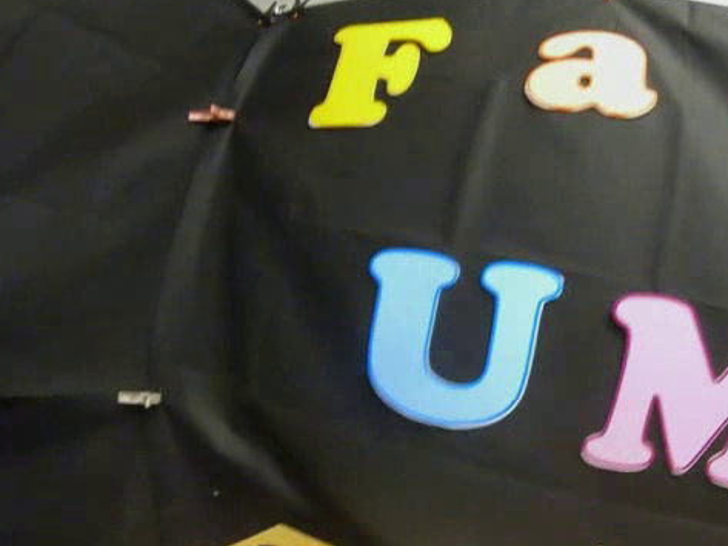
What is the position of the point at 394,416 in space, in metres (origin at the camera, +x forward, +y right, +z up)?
(0.862, 0.050, -0.290)

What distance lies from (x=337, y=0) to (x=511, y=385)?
1.123m

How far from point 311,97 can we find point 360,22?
249mm

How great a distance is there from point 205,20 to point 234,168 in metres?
0.445

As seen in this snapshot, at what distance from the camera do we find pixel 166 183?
1.056 metres

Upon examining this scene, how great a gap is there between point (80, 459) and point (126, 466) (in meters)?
0.129

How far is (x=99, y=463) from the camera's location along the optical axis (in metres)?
0.931

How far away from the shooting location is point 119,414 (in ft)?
3.236

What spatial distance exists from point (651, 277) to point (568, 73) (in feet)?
1.531

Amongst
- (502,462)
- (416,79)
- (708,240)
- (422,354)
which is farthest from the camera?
(416,79)

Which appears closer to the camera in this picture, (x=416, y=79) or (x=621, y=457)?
(x=621, y=457)

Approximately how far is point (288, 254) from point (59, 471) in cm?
72.1

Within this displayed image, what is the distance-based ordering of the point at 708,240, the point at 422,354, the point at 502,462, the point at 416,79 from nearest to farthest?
the point at 708,240
the point at 502,462
the point at 422,354
the point at 416,79

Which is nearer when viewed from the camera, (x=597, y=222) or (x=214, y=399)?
(x=597, y=222)

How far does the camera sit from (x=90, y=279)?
36.38 inches

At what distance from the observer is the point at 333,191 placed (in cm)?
100.1

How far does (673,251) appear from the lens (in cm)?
67.9

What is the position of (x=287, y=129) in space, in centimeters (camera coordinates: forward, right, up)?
(109.2, -18.3, 37.1)

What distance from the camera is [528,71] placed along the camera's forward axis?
0.853 meters

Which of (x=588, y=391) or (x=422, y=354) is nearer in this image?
(x=588, y=391)

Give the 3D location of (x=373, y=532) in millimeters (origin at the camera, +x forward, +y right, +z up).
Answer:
(853, -2, -568)

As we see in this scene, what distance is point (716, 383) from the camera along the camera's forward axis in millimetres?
605

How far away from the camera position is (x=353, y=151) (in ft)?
3.269
